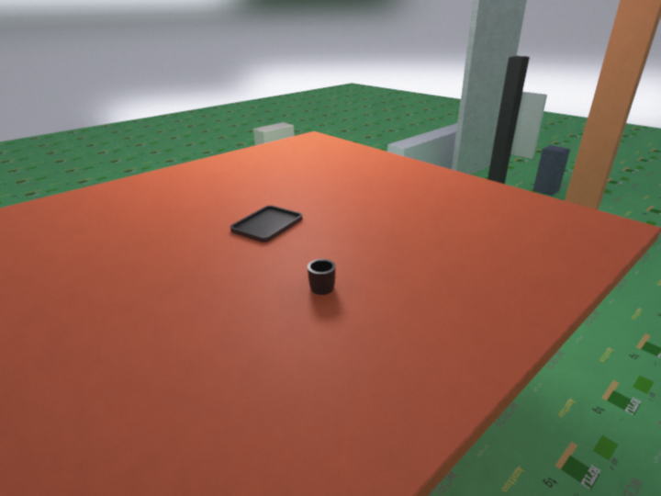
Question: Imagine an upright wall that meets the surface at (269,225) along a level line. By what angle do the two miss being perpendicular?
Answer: about 0 degrees

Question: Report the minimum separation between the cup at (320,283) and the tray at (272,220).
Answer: about 6.8 inches

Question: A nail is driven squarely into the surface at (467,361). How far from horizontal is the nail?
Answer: about 90 degrees

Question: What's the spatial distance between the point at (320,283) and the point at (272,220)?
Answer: about 11.5 inches

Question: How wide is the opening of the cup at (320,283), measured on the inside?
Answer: about 1.4 inches

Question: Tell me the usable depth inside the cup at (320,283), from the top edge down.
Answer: about 1.5 inches

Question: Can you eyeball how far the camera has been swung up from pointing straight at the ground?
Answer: about 60 degrees

